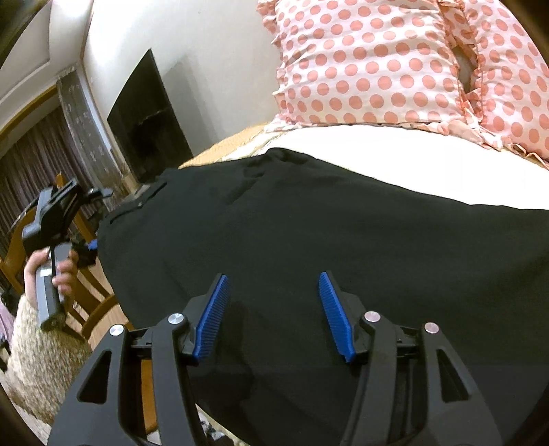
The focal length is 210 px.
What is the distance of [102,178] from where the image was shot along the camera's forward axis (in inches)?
91.59

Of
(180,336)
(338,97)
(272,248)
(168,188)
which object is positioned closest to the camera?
(180,336)

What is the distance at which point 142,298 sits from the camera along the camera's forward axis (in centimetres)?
15.1

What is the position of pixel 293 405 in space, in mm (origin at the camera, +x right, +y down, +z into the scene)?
(9, 91, 77)

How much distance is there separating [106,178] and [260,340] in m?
3.428

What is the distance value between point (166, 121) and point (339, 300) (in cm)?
95.4

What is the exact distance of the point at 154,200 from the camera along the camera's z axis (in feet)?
1.018

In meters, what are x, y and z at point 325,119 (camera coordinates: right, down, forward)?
(0.112, -0.232, 0.422)

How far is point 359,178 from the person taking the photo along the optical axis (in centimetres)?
19.6

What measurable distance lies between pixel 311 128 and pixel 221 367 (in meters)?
0.468

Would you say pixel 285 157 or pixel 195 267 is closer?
pixel 195 267

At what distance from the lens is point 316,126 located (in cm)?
44.4

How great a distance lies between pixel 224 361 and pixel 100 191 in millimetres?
303

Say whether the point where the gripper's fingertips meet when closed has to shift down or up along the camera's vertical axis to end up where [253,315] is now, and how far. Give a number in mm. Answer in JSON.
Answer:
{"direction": "down", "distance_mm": 20}

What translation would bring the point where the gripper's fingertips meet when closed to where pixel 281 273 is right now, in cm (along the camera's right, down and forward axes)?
(0.4, -0.2, 1.5)

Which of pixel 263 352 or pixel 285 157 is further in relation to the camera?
pixel 285 157

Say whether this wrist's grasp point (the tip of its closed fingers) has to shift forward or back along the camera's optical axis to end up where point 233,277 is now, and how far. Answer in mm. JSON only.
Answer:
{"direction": "forward", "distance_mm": 21}

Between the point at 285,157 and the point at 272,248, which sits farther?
the point at 285,157

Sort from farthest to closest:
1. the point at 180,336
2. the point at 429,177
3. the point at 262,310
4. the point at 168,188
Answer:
the point at 168,188 → the point at 429,177 → the point at 262,310 → the point at 180,336

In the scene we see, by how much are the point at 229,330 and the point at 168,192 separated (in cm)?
27.2

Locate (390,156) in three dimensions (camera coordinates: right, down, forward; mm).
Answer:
(157, -90, 246)

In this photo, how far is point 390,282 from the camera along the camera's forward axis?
11.4 cm

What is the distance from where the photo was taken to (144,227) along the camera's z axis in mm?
246

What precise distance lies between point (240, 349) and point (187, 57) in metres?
1.051

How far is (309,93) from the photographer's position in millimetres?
404

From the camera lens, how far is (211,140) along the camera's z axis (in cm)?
94.2

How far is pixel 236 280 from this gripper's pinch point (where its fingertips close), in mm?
35
